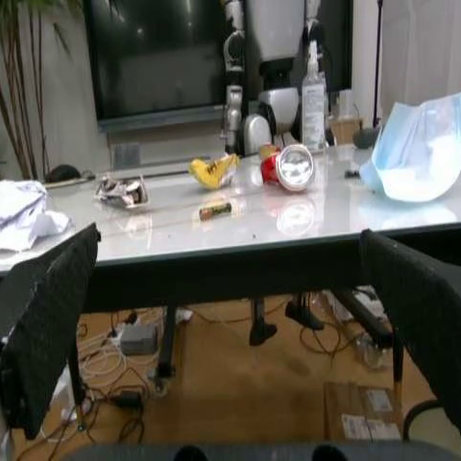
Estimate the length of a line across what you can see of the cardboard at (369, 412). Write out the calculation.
True size: about 21.5 cm
Edge pixels: (325, 412), (400, 412)
Size in the image = 400 - 325 = 75 px
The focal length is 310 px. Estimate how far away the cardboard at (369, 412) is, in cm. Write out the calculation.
Distance = focal length * true size / size in the image = 310 * 21.5 / 75 = 88.9 cm
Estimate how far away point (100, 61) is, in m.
2.410
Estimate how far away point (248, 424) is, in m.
1.200
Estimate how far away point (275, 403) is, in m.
1.274
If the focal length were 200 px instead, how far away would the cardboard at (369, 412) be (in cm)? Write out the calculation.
Distance = focal length * true size / size in the image = 200 * 21.5 / 75 = 57.3 cm
